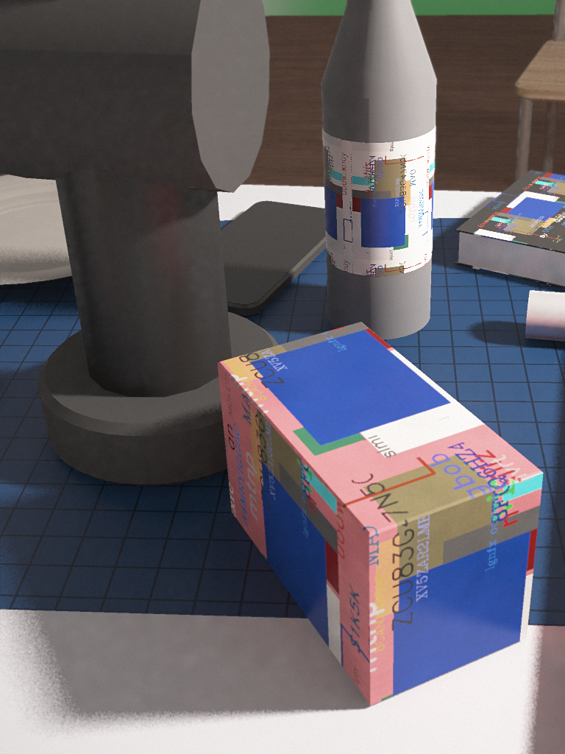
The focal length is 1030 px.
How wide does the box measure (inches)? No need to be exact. 6 in
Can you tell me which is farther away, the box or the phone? the phone
